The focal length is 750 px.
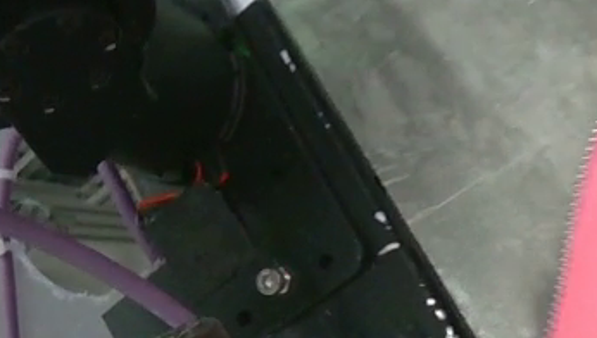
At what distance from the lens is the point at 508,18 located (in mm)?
267

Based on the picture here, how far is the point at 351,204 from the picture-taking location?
0.285m

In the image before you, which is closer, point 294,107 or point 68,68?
point 68,68

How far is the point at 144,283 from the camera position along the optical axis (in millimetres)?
232

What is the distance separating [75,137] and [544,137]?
15.0 cm

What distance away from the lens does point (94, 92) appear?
22.1 cm

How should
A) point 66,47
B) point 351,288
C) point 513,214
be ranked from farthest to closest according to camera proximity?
point 351,288 > point 513,214 > point 66,47

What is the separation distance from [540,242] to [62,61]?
0.514 feet

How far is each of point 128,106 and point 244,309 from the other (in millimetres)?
96

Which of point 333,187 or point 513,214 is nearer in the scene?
point 513,214

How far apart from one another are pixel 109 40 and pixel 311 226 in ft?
0.342

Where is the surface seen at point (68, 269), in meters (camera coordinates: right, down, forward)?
(-0.095, 0.043, 0.337)

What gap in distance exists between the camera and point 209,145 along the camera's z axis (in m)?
0.297

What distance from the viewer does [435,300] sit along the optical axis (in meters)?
0.265

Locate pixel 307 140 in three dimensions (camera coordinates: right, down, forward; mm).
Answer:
(5, -11, 295)

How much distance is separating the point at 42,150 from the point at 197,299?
0.322 feet

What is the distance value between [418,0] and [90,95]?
0.126 m

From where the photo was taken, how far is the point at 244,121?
30.0 centimetres

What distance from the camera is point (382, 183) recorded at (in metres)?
0.283

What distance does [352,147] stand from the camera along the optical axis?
0.291m

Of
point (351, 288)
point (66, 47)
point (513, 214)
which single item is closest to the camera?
point (66, 47)

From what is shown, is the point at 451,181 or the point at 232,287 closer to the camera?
the point at 451,181

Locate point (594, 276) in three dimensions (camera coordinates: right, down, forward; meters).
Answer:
(0.089, 0.032, 0.214)
